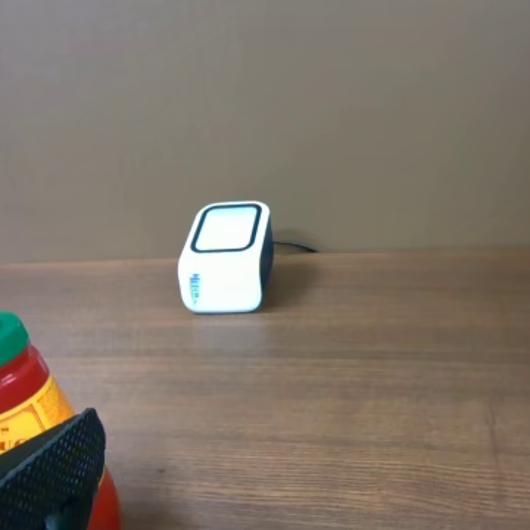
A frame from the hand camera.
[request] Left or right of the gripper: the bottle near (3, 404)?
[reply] left
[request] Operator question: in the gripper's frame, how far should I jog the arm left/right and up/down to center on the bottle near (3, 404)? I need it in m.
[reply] Move the gripper 0.148 metres left and 0.074 metres down.
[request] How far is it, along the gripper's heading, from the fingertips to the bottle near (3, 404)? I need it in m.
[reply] 0.093 metres more.
